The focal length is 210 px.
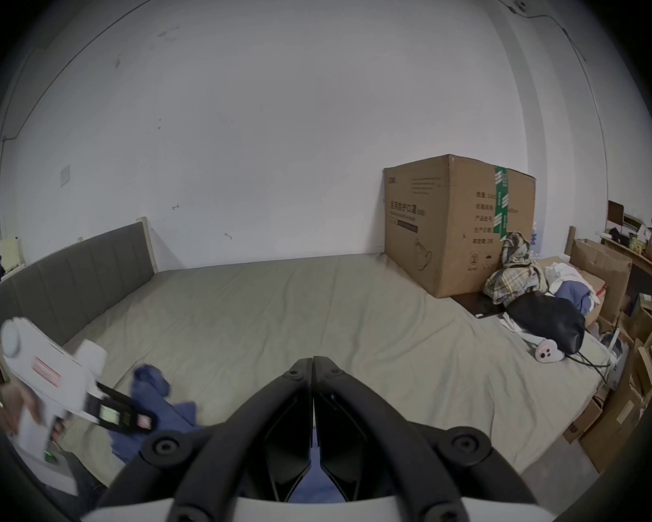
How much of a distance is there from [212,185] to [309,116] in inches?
26.15

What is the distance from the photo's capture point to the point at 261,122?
968 mm

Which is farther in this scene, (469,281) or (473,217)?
(469,281)

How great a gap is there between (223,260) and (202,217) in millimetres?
287

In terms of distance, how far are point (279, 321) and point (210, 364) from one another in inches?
9.45

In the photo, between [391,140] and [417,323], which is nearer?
[417,323]

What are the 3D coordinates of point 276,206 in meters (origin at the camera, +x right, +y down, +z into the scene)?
(-0.272, -0.301, 1.124)

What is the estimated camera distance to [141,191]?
971 mm

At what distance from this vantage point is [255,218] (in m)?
1.130

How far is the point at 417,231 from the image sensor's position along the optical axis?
0.822 metres

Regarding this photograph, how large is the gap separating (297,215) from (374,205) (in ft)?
1.448

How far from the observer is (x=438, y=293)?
69.1 cm

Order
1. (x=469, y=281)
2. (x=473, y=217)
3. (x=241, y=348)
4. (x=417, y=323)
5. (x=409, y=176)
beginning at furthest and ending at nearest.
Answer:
(x=409, y=176)
(x=469, y=281)
(x=473, y=217)
(x=417, y=323)
(x=241, y=348)

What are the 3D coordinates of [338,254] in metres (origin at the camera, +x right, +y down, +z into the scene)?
(0.072, -0.038, 1.249)

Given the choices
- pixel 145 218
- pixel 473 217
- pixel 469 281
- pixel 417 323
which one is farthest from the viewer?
pixel 145 218

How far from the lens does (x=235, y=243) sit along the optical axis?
3.806ft

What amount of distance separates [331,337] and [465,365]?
0.348 m

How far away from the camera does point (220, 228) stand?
112.5 centimetres

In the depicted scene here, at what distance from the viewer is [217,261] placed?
117.8 centimetres

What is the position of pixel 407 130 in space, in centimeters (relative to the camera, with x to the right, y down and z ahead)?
(48.4, -77.2, 104.1)

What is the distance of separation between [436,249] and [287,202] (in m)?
0.792

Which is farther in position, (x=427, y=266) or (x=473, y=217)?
(x=427, y=266)

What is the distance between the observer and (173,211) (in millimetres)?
1051
